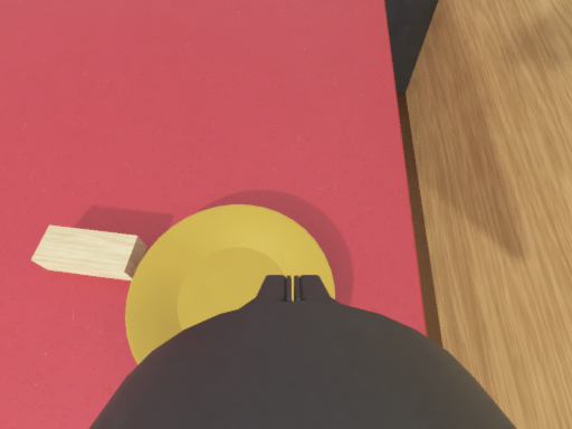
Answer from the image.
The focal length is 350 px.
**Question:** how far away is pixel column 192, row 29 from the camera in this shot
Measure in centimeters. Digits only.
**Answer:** 53.5

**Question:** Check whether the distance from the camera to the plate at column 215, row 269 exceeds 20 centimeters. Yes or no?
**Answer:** Yes

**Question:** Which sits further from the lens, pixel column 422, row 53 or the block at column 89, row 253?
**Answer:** pixel column 422, row 53

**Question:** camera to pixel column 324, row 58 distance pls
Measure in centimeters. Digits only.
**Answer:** 49.7

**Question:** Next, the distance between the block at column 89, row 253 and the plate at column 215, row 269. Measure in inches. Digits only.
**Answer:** 4.6

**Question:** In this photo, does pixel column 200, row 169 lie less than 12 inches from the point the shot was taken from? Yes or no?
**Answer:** No

